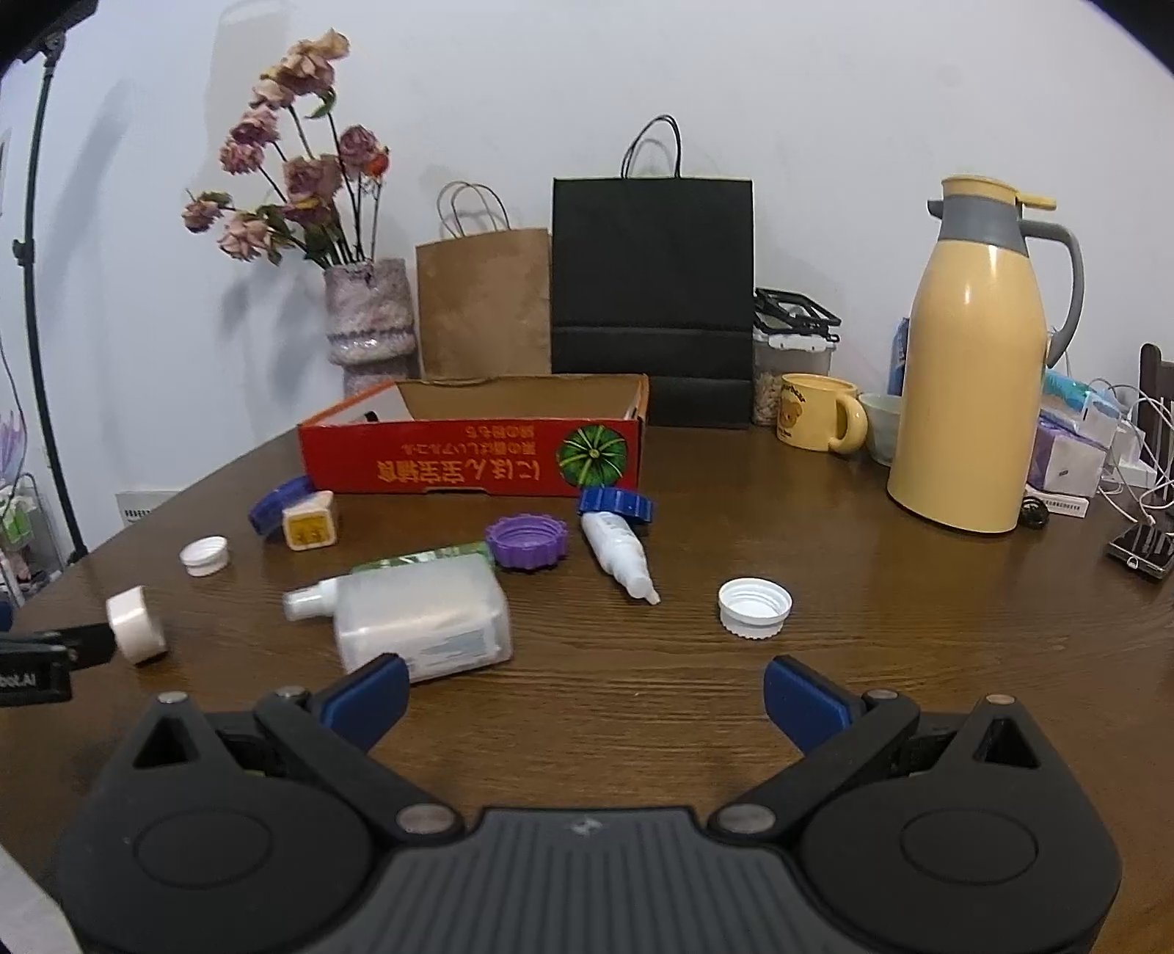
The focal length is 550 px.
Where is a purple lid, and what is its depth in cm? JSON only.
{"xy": [527, 541], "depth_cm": 35.1}
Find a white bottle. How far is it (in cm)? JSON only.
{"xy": [613, 541], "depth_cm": 33.8}
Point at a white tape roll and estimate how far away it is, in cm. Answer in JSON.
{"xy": [140, 641], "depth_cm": 23.7}
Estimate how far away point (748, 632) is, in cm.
28.4
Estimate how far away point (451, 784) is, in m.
0.20
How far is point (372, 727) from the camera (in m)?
0.11
